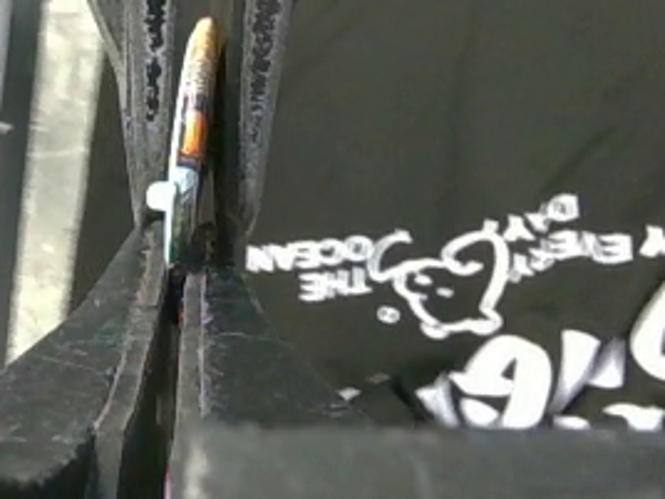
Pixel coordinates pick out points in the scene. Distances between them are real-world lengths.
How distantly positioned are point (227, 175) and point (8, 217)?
41.6cm

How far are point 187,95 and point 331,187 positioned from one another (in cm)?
33.5

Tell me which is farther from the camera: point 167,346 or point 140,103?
point 140,103

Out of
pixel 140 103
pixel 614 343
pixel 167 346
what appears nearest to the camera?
pixel 167 346

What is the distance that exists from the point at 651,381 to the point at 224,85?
0.978 feet

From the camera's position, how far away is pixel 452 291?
16.79 inches

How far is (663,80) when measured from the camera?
43.9 cm

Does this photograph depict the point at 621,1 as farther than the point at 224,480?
Yes

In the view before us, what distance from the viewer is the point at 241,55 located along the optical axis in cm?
13.4

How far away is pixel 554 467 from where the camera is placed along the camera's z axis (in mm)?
35

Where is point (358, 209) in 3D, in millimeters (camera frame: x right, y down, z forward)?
(11, -19, 457)

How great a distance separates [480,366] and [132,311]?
303mm

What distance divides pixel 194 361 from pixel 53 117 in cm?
47.3

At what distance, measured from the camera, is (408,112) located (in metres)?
0.468

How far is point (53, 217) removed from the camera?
511mm

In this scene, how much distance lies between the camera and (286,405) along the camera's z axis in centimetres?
8.3

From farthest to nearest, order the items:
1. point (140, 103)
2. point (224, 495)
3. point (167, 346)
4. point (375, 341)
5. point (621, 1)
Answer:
point (621, 1)
point (375, 341)
point (140, 103)
point (167, 346)
point (224, 495)

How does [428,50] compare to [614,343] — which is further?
[428,50]

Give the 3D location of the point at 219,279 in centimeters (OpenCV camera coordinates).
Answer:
(-1.4, 0.3, 11.8)

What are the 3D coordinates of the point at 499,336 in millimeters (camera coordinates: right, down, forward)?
(66, 34, 410)

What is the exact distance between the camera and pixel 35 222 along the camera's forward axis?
0.514 m

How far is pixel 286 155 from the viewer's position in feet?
1.575
